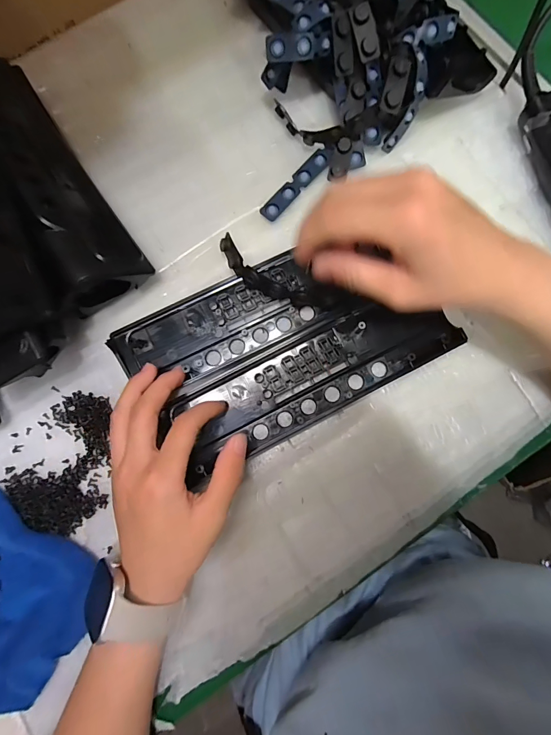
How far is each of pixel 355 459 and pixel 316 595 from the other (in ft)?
0.348

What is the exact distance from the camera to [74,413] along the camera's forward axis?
0.311 metres

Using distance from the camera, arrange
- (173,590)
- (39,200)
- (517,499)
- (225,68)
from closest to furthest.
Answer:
(173,590), (39,200), (225,68), (517,499)

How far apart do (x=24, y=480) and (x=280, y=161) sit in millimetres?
352

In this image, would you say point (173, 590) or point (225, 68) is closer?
point (173, 590)

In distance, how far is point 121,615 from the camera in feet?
0.761

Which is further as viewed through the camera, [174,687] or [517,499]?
[517,499]

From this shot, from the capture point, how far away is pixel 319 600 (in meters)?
0.282

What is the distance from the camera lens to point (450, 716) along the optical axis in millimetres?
183

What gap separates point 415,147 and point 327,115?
0.088 m

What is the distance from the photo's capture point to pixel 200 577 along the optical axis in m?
0.278

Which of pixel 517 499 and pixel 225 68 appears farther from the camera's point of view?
pixel 517 499

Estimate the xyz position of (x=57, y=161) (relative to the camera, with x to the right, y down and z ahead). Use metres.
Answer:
(-0.175, -0.166, 0.301)

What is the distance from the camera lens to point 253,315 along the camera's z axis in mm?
316

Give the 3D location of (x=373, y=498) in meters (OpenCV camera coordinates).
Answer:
(0.078, 0.103, 0.290)

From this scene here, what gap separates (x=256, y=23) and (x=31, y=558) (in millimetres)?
528

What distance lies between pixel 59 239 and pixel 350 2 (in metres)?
0.297

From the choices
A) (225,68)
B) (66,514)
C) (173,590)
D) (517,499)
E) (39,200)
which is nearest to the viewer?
(173,590)

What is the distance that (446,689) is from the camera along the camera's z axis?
7.69 inches

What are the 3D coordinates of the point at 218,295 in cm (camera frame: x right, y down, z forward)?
(-4.7, -6.1, 31.3)

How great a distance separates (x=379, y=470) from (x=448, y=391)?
0.086 meters

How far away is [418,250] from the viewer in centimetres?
19.3

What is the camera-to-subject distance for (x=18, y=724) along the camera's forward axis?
0.892 feet
